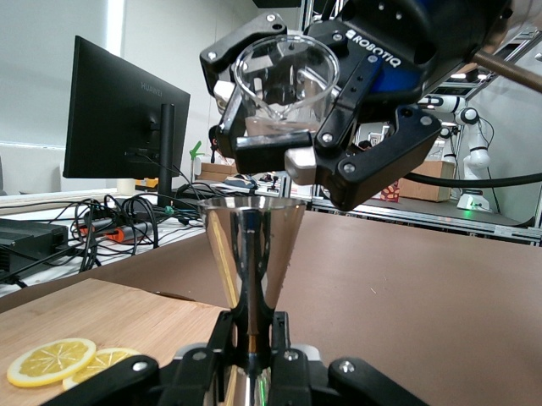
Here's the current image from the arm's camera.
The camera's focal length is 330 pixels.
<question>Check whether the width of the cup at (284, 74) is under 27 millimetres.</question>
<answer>no</answer>
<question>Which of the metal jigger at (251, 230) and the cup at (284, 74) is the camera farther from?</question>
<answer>cup</answer>
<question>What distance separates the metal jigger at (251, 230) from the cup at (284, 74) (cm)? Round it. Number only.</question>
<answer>10</answer>
